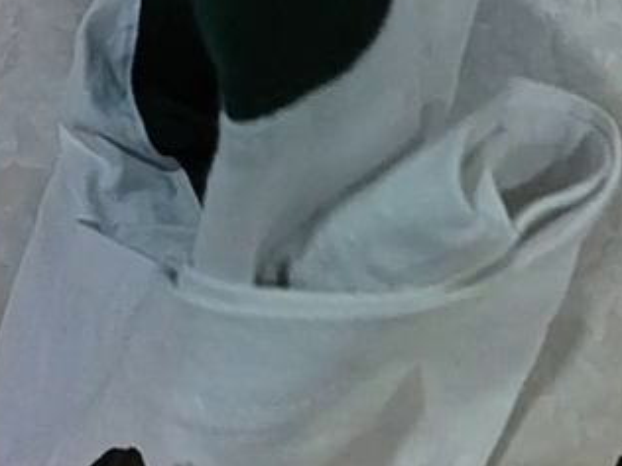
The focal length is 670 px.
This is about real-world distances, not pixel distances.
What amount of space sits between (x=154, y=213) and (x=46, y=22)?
0.149m

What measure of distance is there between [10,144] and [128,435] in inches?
6.46

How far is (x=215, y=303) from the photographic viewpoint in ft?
0.349

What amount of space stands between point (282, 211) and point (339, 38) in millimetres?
28

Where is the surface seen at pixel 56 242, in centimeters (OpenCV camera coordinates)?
(-12.2, 0.7, 30.8)

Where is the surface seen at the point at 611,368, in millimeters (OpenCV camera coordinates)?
(127, 61, 265)

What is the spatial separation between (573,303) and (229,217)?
0.224 metres

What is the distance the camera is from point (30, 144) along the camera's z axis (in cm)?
32.9

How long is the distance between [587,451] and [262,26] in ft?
0.807

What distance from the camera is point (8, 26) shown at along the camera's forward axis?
362mm

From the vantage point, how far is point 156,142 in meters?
0.301

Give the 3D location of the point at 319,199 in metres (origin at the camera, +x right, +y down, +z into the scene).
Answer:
(0.001, -0.005, 0.098)

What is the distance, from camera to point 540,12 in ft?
1.104

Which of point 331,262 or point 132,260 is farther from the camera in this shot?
point 132,260

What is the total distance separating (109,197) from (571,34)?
0.254 meters

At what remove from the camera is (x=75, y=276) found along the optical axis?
0.987 ft

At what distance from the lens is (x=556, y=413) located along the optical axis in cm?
26.1

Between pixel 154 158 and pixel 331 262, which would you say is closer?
pixel 331 262

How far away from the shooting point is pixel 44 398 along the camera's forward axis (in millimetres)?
281

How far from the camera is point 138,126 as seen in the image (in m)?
0.303
